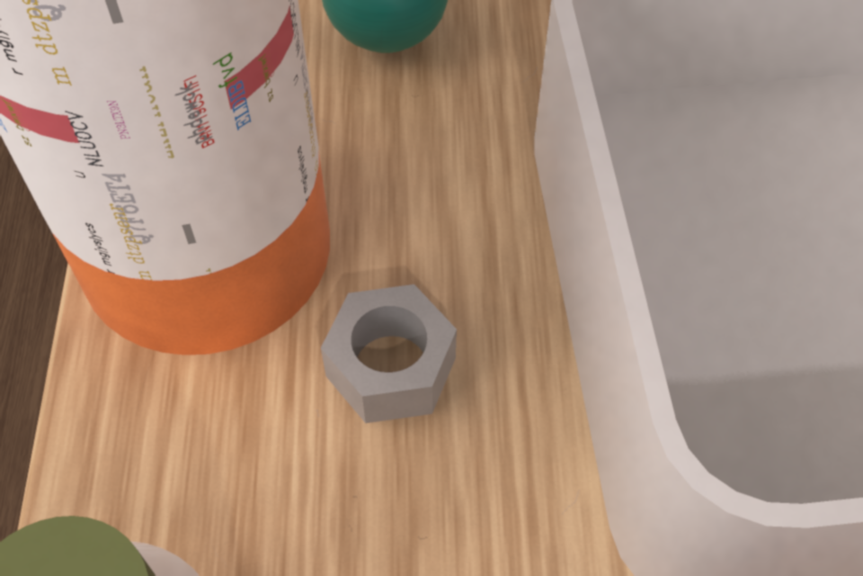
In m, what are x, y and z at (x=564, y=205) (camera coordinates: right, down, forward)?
(0.037, -0.023, 0.302)

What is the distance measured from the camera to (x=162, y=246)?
0.854 feet

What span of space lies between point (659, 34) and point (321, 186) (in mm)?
118

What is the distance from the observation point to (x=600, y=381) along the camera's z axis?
10.83 inches

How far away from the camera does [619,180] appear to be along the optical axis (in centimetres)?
33.6

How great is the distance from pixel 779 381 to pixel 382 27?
16.2 centimetres

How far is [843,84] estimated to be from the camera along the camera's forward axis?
0.36m

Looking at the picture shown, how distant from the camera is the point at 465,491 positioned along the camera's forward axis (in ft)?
0.94

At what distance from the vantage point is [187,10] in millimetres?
205

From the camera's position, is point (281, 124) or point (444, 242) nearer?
point (281, 124)

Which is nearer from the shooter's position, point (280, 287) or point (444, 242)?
point (280, 287)

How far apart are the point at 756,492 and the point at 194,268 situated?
15.6 centimetres

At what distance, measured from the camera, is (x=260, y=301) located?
295mm

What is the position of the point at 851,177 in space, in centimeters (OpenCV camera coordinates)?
(13.1, -3.4, 33.7)

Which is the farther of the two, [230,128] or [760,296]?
[760,296]

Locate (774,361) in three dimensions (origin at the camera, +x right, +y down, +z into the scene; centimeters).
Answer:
(9.6, 2.1, 30.2)

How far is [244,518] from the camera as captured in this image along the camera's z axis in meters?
0.28

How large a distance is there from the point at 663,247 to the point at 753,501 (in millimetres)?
120

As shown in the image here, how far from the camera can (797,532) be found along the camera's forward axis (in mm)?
215

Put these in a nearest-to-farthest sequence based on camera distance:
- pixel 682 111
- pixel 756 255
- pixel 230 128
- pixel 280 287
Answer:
pixel 230 128
pixel 280 287
pixel 756 255
pixel 682 111

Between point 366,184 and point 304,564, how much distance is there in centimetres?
12.2

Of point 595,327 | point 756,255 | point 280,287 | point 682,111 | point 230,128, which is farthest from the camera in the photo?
point 682,111
